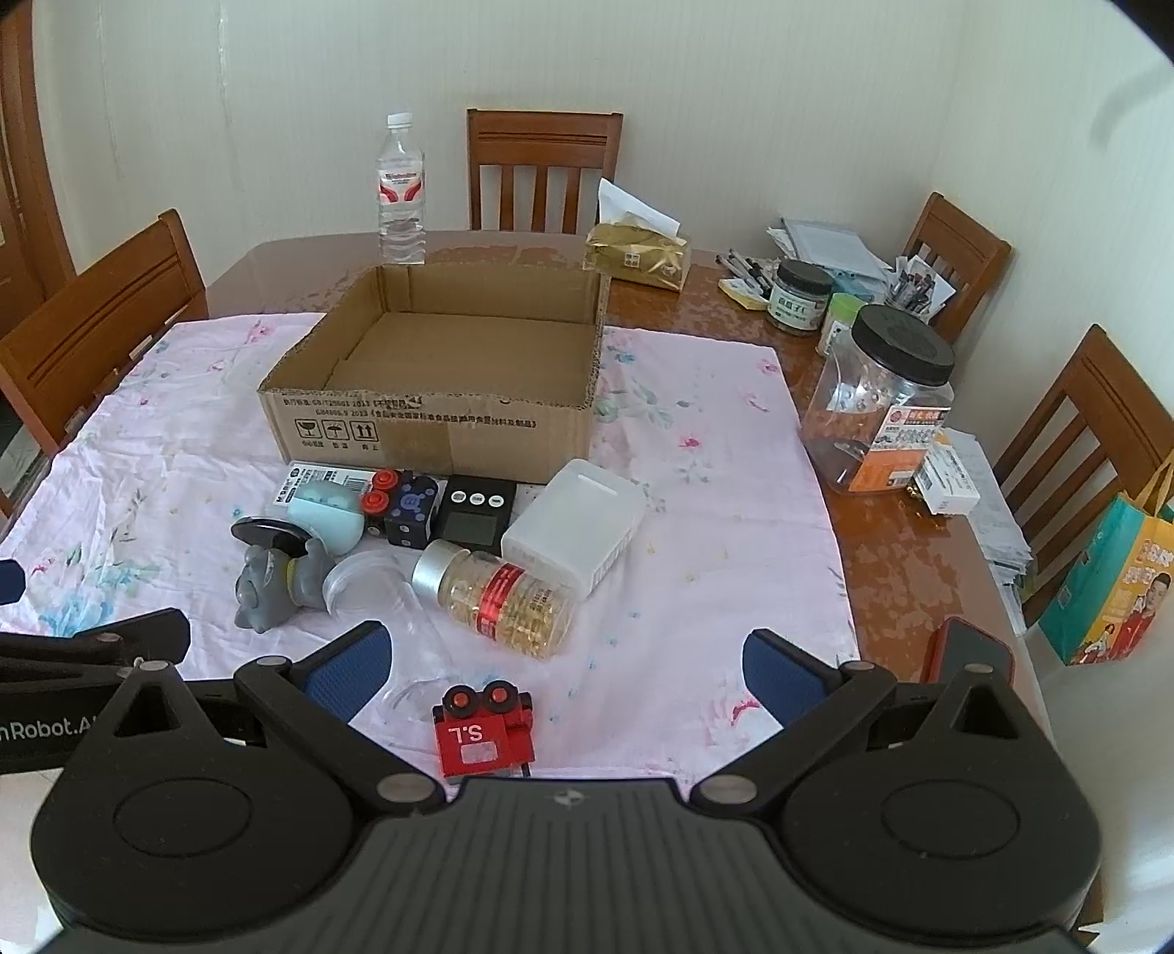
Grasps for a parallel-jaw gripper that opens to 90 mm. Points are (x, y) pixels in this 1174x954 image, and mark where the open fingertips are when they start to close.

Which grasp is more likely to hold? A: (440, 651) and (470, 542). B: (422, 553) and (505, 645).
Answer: A

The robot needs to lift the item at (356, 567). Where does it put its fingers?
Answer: [[446, 659], [475, 542]]

